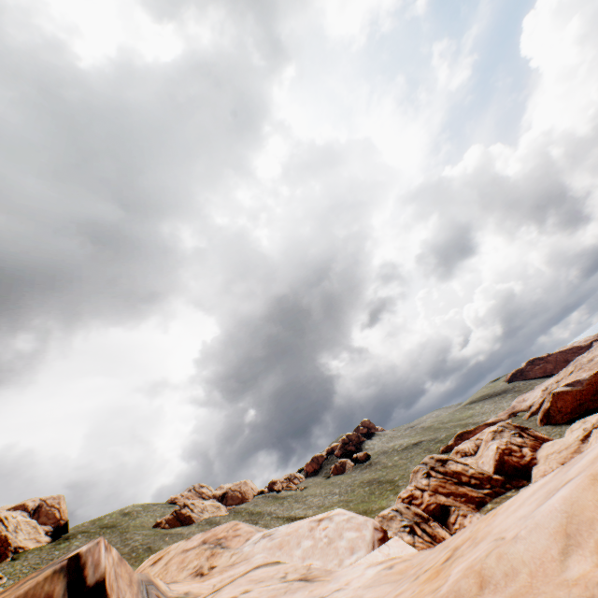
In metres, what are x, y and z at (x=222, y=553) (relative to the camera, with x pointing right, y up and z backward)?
(-4.86, -16.26, -19.09)

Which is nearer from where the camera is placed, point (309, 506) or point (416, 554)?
point (416, 554)

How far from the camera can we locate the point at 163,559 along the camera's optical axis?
21250 mm

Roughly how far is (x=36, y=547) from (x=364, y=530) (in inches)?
3593

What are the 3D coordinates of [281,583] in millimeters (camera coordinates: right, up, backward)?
(-381, -6278, -6598)

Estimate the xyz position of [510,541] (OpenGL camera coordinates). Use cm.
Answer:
(185, -212, -262)

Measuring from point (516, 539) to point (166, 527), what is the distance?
317 feet

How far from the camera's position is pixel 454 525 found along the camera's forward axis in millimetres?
40094

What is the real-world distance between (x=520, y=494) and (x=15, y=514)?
109m

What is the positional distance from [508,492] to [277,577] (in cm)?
5213

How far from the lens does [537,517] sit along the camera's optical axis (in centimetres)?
262

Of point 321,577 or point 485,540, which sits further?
point 321,577

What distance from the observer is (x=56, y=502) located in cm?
7950

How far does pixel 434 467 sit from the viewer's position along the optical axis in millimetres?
49375

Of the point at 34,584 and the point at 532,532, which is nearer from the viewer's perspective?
the point at 532,532

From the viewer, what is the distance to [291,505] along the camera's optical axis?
71875 mm

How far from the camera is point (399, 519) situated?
36.9m

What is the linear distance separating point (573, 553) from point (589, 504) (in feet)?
1.42

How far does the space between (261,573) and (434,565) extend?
5.48 m

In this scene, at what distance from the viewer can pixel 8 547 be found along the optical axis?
64000 millimetres

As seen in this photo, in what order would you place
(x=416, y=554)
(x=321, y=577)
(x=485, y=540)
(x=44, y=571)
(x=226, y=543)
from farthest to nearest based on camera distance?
(x=226, y=543)
(x=44, y=571)
(x=321, y=577)
(x=416, y=554)
(x=485, y=540)

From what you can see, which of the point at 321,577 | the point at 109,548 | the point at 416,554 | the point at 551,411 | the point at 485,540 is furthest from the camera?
the point at 551,411

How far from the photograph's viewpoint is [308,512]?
6391 centimetres
